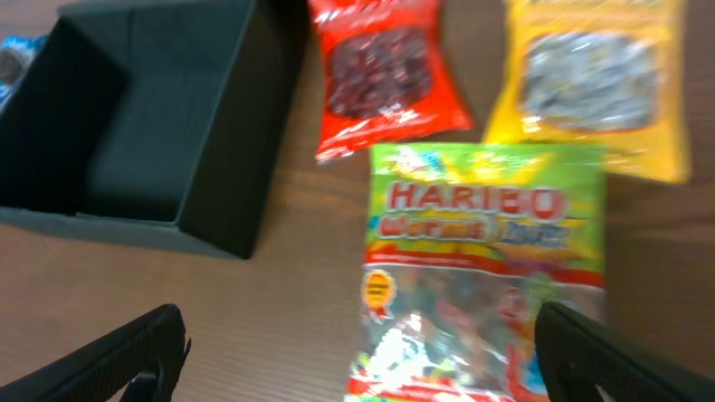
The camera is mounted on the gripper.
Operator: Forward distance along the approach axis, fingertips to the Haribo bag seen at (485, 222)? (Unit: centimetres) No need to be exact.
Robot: 12 centimetres
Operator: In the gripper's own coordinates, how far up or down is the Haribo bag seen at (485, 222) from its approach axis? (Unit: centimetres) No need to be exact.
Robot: down: 3 centimetres
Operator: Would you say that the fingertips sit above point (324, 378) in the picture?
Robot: yes
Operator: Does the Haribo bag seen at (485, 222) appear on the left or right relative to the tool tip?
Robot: right
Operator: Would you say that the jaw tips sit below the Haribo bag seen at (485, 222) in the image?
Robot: yes
